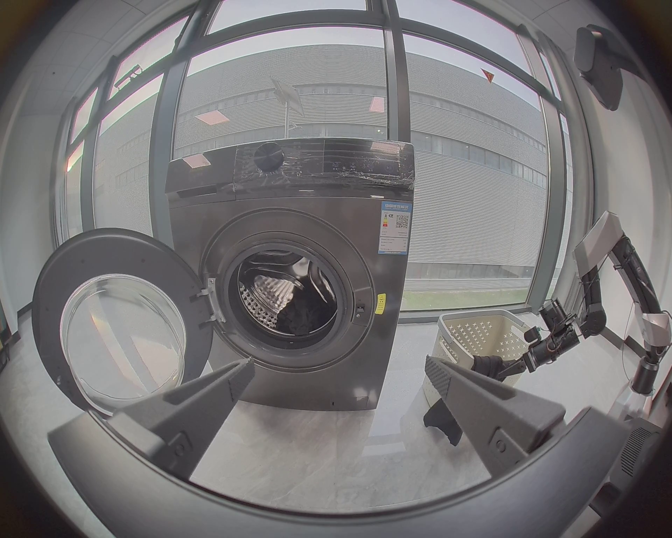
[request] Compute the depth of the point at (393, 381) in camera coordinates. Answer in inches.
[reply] 28 inches
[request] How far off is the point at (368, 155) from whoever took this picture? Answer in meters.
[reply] 0.32 meters
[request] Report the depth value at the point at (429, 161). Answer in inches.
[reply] 34 inches
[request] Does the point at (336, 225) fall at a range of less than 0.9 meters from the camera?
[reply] yes
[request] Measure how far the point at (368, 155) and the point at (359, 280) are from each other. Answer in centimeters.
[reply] 27 centimeters
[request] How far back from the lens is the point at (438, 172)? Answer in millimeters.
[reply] 870 millimeters
